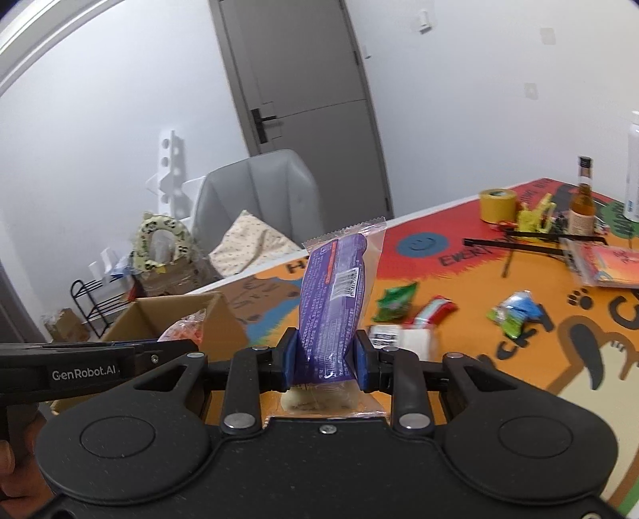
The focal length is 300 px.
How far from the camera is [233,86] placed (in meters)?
1.569

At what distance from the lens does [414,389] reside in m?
0.071

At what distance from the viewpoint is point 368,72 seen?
5.396ft

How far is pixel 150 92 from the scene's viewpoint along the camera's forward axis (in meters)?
1.425

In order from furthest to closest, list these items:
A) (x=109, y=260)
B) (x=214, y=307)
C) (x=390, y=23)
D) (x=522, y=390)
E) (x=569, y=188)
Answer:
(x=109, y=260) > (x=390, y=23) > (x=569, y=188) > (x=214, y=307) > (x=522, y=390)

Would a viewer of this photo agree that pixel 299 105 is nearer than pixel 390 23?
No

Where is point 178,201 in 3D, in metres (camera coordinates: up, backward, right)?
(0.394, -1.714, -0.953)

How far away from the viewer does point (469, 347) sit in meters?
0.288

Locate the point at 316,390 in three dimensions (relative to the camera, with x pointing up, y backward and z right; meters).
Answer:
(-0.053, -0.118, -0.005)

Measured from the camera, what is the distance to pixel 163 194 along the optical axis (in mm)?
1603

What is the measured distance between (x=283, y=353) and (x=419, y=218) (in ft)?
1.810

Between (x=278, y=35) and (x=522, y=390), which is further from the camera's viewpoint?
(x=278, y=35)

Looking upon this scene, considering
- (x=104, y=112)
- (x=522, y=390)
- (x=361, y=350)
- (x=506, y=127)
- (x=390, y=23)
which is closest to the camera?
(x=522, y=390)

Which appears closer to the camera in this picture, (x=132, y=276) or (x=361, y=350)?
(x=361, y=350)

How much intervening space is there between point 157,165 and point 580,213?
206.8 cm

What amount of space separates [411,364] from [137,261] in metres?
1.866

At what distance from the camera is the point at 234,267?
39.71 inches

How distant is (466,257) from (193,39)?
6.550ft

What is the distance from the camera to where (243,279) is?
552 mm

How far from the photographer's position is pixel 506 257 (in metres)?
0.406

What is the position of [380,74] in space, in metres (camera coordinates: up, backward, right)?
(1.131, -1.515, 0.318)

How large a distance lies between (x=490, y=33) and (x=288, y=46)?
1.344m

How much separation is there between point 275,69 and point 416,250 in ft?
5.573
